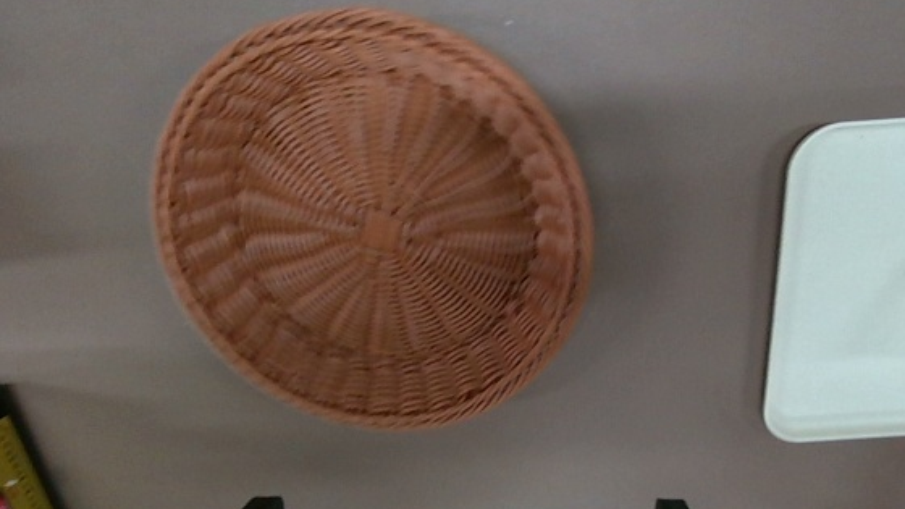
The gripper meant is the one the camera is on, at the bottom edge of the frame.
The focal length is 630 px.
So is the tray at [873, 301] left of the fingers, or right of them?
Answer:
right
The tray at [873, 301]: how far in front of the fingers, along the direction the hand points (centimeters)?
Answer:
32.7 centimeters forward.
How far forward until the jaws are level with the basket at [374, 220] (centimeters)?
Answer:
I'd say 30.3 centimeters.
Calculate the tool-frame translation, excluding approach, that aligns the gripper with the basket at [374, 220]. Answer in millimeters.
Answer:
Shift 92 millimeters to the left and 66 millimeters up.
